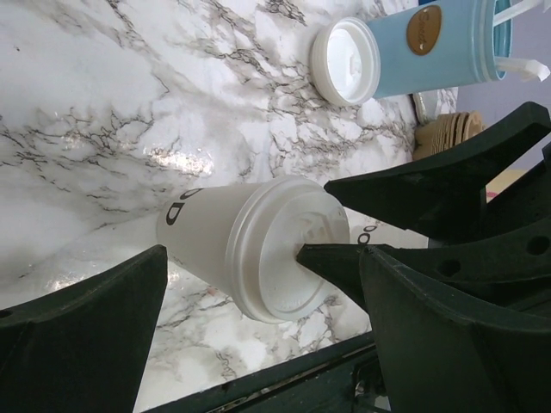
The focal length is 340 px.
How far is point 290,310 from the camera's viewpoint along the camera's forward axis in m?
0.20

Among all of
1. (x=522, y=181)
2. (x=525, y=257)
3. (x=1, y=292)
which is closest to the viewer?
(x=525, y=257)

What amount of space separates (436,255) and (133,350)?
127mm

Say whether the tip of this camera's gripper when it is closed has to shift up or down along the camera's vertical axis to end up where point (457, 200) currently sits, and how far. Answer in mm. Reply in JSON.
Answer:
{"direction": "up", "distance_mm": 25}

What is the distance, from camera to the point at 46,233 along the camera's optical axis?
20.5 cm

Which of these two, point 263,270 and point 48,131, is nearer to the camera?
point 263,270

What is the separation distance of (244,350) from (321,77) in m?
0.30

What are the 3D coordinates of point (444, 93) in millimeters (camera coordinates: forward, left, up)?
(707, -353, 248)

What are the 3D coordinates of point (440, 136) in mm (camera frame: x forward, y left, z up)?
(559, -271, 124)

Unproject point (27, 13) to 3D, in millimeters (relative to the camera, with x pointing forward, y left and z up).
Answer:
(190, 142, 112)

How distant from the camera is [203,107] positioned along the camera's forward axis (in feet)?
0.92

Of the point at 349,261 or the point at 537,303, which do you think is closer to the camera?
the point at 537,303

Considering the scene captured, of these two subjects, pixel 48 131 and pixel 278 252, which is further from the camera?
pixel 48 131

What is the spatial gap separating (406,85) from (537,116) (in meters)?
0.30

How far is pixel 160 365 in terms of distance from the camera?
0.27 metres

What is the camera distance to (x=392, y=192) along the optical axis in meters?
0.21

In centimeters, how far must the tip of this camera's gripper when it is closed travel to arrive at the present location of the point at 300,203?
4.4

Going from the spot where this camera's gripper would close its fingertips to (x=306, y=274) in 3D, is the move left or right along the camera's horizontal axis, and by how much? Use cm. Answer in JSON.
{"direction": "right", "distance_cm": 2.3}

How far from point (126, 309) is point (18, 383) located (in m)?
0.04

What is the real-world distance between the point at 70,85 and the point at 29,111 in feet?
0.09

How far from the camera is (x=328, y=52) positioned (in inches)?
14.36

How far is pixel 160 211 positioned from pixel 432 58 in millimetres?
351

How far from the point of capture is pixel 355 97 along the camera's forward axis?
0.40 meters

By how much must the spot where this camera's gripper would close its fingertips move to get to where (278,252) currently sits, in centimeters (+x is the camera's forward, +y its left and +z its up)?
(2.9, -0.7, -0.3)

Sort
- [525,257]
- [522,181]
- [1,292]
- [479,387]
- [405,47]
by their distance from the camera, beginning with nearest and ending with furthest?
[479,387] → [525,257] → [522,181] → [1,292] → [405,47]

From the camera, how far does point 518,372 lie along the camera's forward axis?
55mm

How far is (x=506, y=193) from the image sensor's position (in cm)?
18.0
